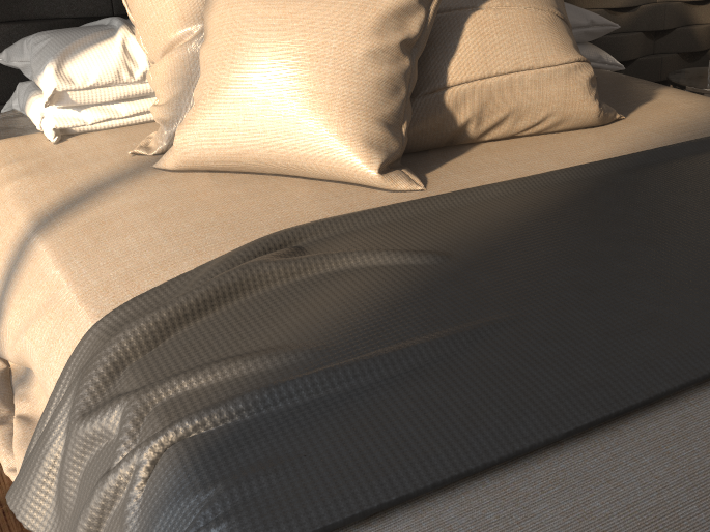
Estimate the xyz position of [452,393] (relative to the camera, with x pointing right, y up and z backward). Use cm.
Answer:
(10, -14, -98)

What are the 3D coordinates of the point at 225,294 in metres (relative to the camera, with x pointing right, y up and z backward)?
(-0.16, -0.04, -1.22)

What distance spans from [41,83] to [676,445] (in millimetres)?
1613

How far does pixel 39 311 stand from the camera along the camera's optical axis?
58.5 inches

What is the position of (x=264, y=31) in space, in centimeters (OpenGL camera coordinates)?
(-16, 42, -165)

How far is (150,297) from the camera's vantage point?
4.19 ft

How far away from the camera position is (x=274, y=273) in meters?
1.24

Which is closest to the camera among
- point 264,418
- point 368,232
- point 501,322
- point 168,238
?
point 264,418

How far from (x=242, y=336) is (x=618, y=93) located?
4.76 feet

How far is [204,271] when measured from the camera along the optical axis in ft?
4.23

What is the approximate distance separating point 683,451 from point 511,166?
89cm

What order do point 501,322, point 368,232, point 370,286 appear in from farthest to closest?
point 368,232, point 370,286, point 501,322

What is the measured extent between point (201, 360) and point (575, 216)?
2.03 feet

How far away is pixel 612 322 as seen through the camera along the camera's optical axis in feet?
3.57

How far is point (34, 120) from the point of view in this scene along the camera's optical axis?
213 centimetres

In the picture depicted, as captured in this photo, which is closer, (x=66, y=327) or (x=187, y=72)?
(x=66, y=327)

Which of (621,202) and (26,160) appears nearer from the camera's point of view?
(621,202)

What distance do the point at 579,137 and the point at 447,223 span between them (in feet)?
2.06

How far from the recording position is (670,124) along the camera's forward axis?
194 centimetres

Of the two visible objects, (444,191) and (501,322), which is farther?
(444,191)

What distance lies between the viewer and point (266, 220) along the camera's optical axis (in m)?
1.51

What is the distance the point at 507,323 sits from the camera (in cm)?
110

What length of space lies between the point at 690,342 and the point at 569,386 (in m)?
0.18
